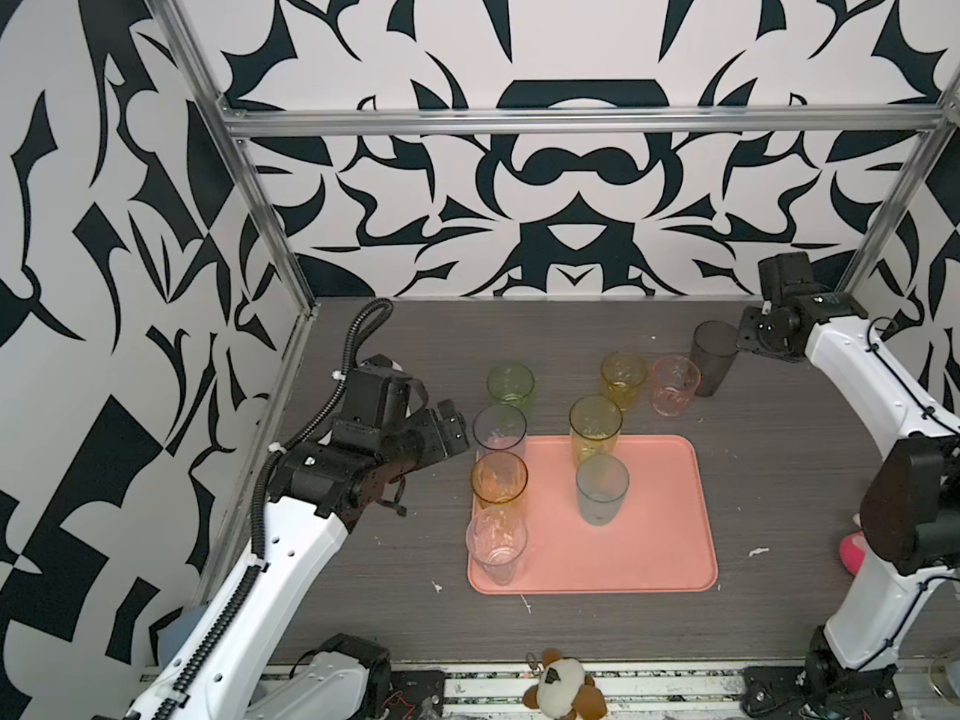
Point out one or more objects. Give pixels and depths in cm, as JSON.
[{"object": "clear glass", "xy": [500, 546], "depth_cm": 87.9}, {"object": "orange translucent glass", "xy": [496, 480], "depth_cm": 88.4}, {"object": "short green glass", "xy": [507, 383], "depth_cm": 102.4}, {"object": "blue translucent glass", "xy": [495, 425], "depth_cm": 88.1}, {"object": "dark grey glass", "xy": [717, 343], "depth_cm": 99.1}]
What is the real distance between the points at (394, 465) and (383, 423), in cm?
5.5
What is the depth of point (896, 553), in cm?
51.3
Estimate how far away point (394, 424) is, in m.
0.584
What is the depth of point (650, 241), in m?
1.178
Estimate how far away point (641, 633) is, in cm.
81.7
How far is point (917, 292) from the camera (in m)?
1.053
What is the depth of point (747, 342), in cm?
84.5
